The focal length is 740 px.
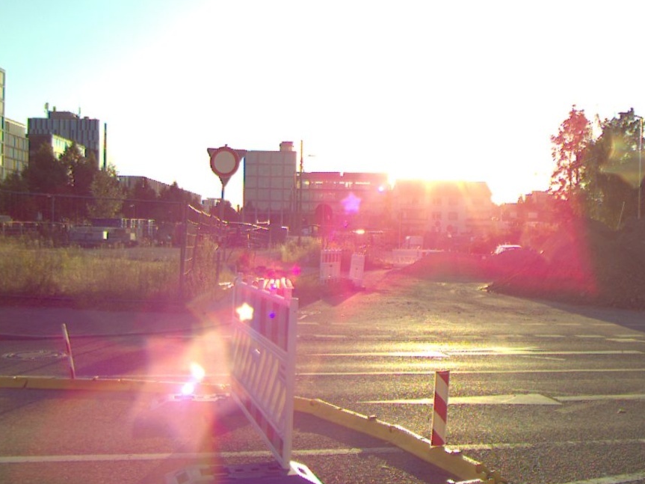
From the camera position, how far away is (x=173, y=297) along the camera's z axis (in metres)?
13.7

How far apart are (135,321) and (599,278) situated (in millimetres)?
12787

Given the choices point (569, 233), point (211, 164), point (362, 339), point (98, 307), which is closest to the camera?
point (362, 339)

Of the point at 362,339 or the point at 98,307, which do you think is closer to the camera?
the point at 362,339

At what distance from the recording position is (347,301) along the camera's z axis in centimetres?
1664

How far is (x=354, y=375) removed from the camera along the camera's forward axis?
777 cm

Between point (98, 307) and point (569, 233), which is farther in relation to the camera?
point (569, 233)

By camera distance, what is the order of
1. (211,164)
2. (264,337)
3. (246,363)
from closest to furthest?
(264,337) < (246,363) < (211,164)

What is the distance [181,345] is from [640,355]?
236 inches

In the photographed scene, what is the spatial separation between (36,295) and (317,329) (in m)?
5.21

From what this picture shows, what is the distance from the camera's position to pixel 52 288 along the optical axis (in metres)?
13.2

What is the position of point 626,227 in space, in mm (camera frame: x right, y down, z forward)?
(9280, -421, 22501)

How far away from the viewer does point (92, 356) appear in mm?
8349

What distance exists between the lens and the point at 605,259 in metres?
20.2

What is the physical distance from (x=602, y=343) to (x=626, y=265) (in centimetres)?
1043

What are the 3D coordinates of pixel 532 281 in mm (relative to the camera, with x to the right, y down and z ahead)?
(6278, 1142, 22059)

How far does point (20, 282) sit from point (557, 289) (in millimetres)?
14011

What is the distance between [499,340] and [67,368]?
6.19 metres

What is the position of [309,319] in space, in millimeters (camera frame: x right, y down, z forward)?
(-241, 1297, 12867)

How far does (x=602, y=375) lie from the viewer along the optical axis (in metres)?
8.02

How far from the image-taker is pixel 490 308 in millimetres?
15957

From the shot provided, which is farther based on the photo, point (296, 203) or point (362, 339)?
point (296, 203)

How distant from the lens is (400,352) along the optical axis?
9.27 metres
